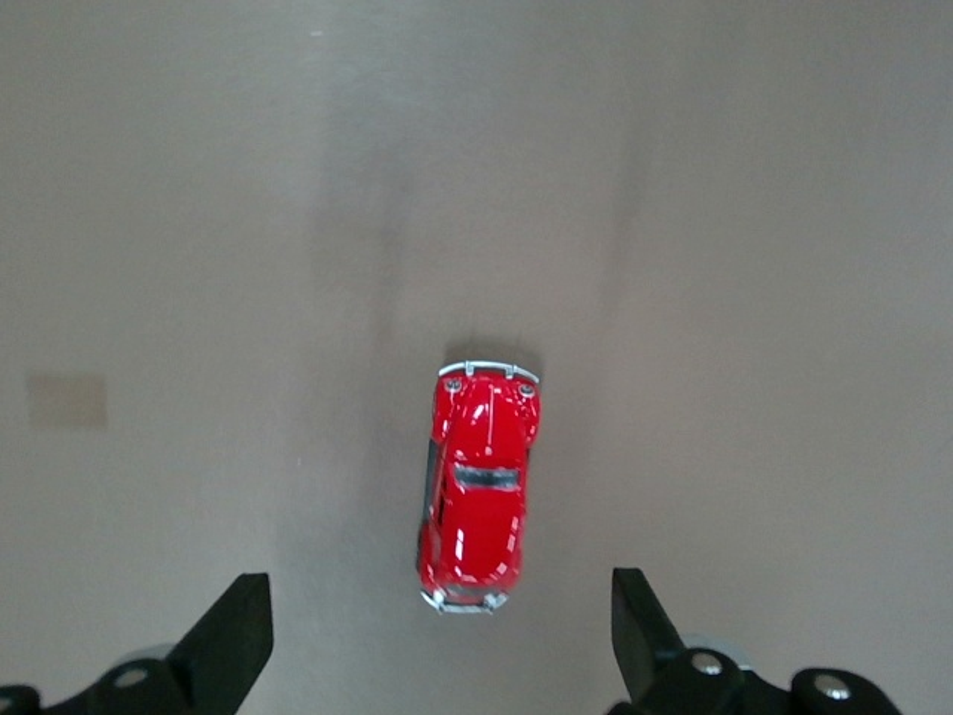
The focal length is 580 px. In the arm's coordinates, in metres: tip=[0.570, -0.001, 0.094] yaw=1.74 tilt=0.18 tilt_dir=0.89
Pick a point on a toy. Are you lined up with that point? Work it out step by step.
Toy: at (484, 428)
Where the gripper would land: (433, 473)
Error right in the image ≈ 0.021 m
Error up in the image ≈ 0.022 m
Image right, in the arm's axes = (cos(yaw), sin(yaw)) = (cos(1.74), sin(1.74)) = (-0.168, 0.986)
Image up, in the arm's axes = (-sin(yaw), cos(yaw)) = (-0.986, -0.168)
Move = error right × image right + error up × image up = 0.021 × (-0.168, 0.986) + 0.022 × (-0.986, -0.168) = (-0.025, 0.017) m
Goal = tip + move = (0.570, -0.001) + (-0.025, 0.017) = (0.545, 0.016) m
Distance to move = √((-0.025)² + 0.017²) = 0.030 m
Lined up (within 0.02 m)? 0.030 ≥ 0.02, so no
